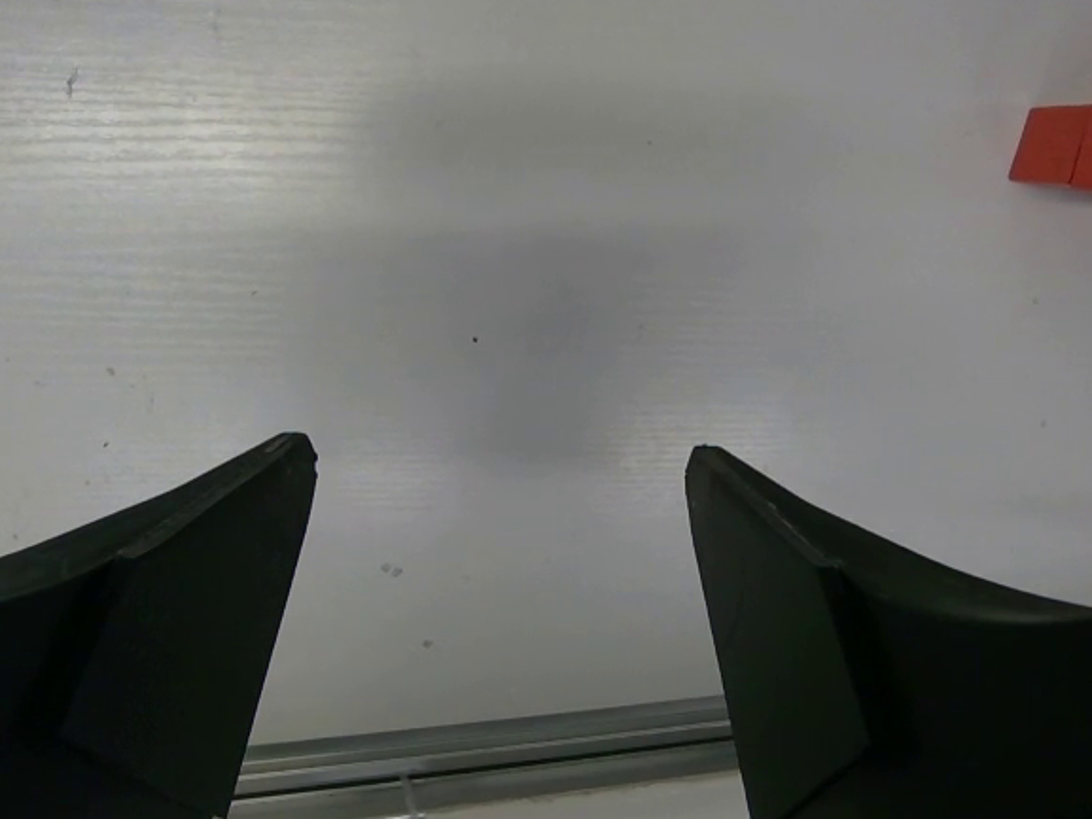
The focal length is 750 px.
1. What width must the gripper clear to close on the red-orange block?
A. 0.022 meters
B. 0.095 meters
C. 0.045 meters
A
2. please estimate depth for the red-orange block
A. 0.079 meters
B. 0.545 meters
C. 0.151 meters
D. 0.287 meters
D
